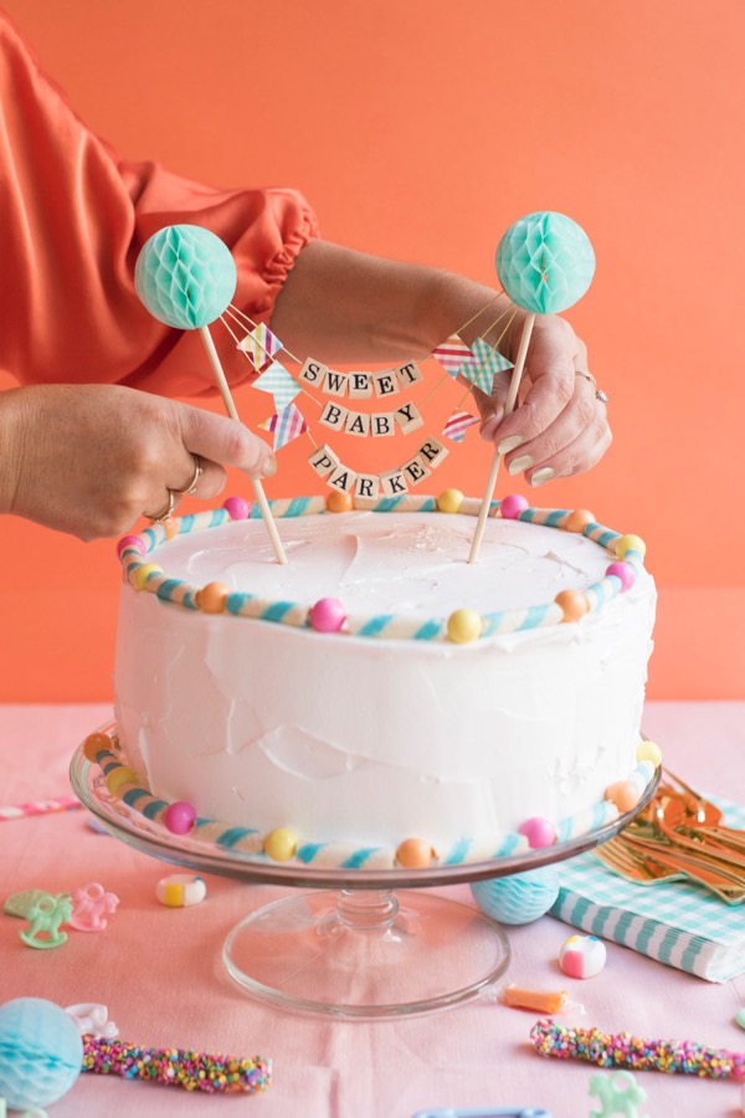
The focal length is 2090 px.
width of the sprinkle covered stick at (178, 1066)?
Close to 1.6 centimetres.
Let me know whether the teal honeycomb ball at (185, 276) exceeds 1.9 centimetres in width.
yes
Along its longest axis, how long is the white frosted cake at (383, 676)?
Roughly 22.2 centimetres at its longest.
